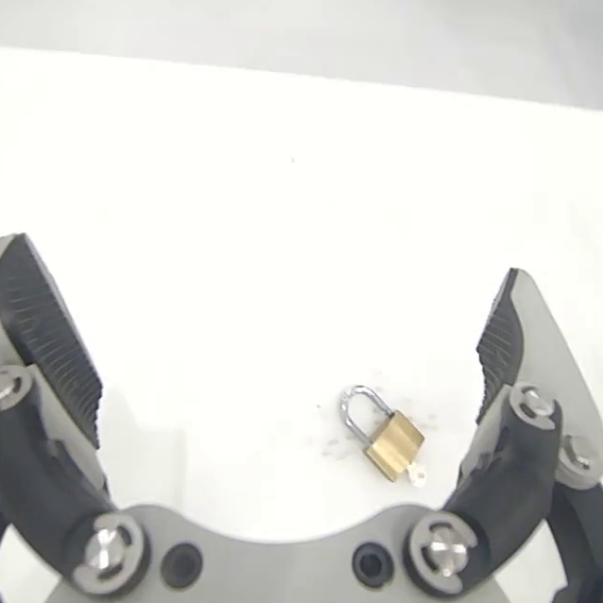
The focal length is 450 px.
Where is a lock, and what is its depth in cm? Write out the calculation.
Pixel: (392, 449)
Edge pixels: (345, 391), (425, 479)
Apparent size = sqrt((425 - 345)^2 + (479 - 391)^2) = 119 px
Real size: about 10.0 cm
Distance = focal length * real size / apparent size = 450 * 10.0 / 119 = 37.8 cm
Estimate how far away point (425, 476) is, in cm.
36.9
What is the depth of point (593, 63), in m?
1.921
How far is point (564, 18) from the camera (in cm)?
196.7
